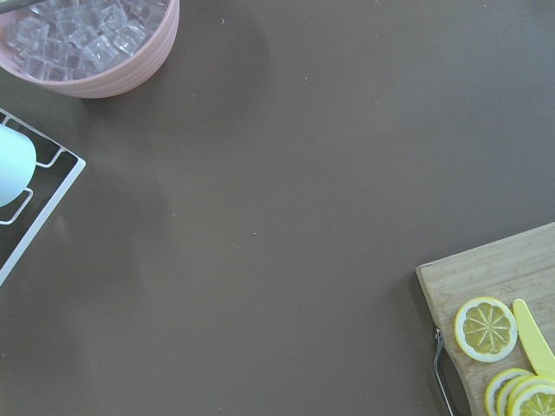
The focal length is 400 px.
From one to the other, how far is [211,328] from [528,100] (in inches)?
16.58

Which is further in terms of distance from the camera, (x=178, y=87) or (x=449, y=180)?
(x=178, y=87)

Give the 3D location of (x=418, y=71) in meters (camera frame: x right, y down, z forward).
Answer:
(0.158, -0.157, 0.455)

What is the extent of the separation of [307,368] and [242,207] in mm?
177

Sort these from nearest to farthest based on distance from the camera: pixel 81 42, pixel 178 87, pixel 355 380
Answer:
1. pixel 355 380
2. pixel 81 42
3. pixel 178 87

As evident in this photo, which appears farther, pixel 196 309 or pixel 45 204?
pixel 45 204

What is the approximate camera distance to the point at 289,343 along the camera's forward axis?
404 mm

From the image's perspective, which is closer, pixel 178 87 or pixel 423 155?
pixel 423 155

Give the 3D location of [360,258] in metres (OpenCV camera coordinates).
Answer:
(0.085, 0.050, 0.417)

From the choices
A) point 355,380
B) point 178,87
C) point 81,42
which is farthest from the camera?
point 178,87

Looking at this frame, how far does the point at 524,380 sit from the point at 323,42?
1.318 feet

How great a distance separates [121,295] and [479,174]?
39.8cm

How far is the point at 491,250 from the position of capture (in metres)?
0.397

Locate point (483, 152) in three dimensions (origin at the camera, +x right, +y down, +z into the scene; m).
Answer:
(0.221, -0.063, 0.433)

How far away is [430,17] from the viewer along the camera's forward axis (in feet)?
1.533

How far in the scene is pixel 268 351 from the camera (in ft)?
1.324

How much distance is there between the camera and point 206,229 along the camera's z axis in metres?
0.431

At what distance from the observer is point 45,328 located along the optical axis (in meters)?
0.418

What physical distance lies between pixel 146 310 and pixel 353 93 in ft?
1.064

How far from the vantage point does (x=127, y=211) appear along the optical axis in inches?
17.26

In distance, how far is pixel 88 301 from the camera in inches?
16.59

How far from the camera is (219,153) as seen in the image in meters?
0.446

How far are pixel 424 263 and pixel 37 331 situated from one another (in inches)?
15.99
